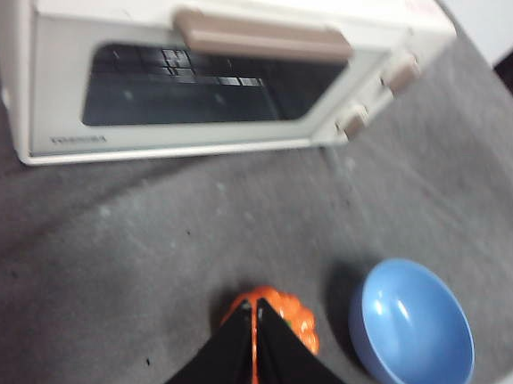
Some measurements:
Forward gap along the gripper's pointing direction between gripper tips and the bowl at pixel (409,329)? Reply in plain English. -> Looking down the gripper's axis, the fingertips are behind the bowl at pixel (409,329) by 27.3 cm.
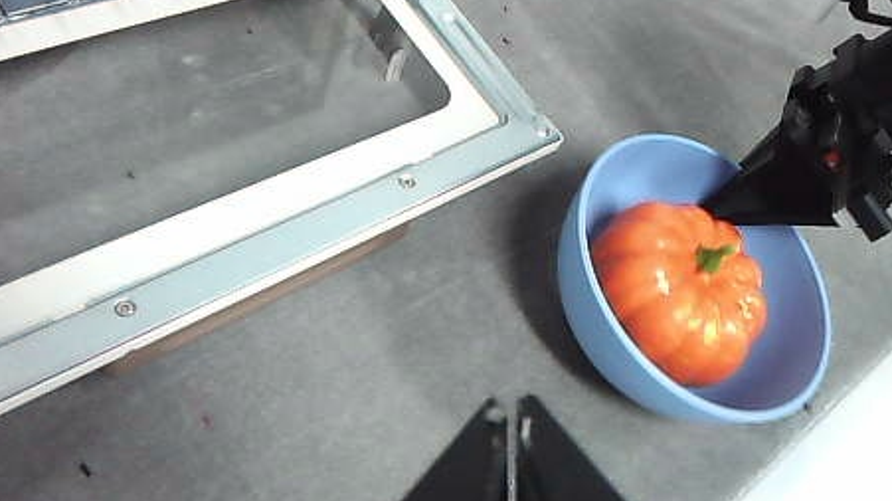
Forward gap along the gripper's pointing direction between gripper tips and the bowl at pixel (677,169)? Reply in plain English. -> Looking down the gripper's axis, the fingertips are behind the bowl at pixel (677,169) by 32.3 cm.
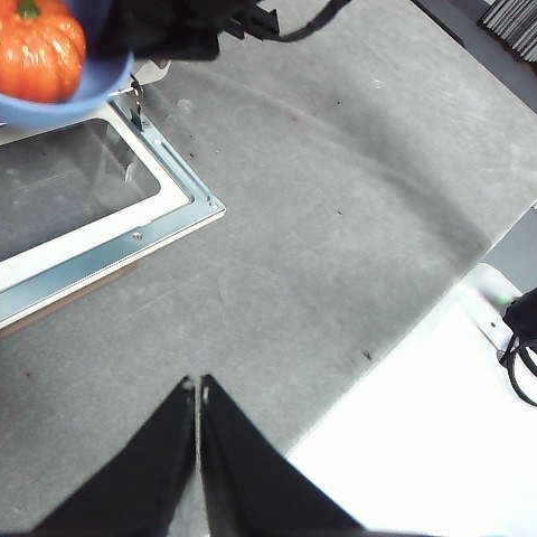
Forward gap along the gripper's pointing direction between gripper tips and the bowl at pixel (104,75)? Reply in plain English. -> Looking down the gripper's axis, the fingertips are behind the bowl at pixel (104,75) by 26.7 cm.
